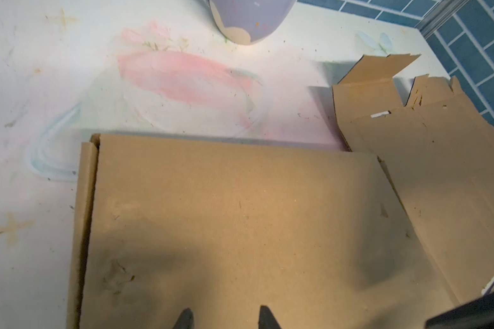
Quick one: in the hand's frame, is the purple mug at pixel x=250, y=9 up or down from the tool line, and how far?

up 15.6 centimetres

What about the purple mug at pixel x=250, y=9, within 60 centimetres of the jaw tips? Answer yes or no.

yes

